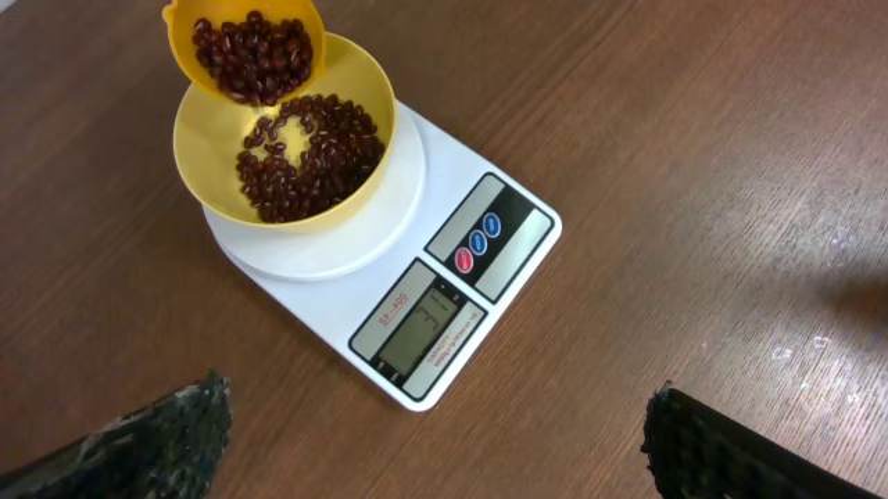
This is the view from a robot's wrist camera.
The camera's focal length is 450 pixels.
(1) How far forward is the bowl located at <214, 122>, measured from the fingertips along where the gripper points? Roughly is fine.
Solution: 20 cm
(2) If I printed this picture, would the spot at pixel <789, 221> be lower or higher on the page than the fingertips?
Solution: Higher
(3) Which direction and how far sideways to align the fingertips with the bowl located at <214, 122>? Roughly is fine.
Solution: Left 13 cm
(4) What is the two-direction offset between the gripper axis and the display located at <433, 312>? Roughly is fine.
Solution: Left 1 cm / down 8 cm
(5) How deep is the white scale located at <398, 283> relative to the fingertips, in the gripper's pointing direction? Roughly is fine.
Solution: 17 cm
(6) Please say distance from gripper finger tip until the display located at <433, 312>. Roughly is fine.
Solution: 18 cm
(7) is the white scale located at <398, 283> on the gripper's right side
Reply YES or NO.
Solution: NO
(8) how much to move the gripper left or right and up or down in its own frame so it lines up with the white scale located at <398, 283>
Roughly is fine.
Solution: Left 3 cm / down 7 cm
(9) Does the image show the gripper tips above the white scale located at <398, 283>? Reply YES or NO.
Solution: NO
